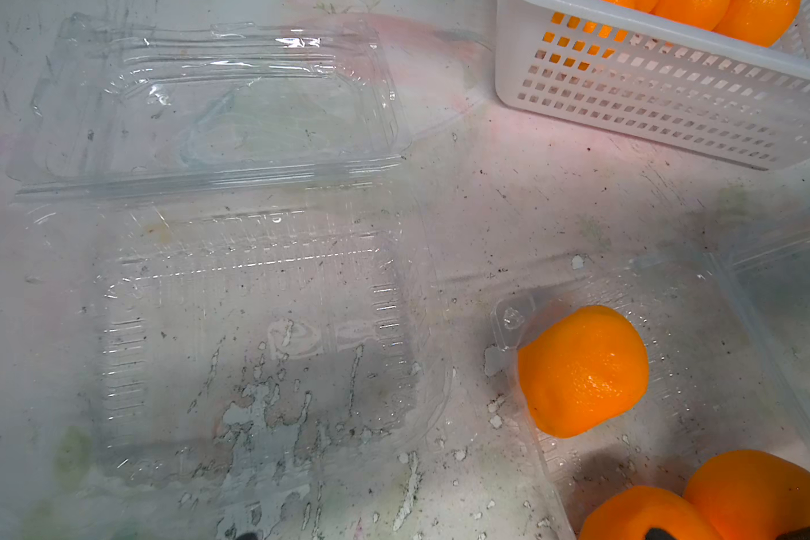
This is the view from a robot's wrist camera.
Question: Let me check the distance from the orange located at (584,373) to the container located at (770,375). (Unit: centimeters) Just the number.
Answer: 19.8

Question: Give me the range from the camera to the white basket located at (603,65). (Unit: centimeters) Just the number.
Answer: 27.3

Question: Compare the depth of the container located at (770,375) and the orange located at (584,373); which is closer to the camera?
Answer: orange

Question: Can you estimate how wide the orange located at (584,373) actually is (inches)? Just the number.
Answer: 2.7

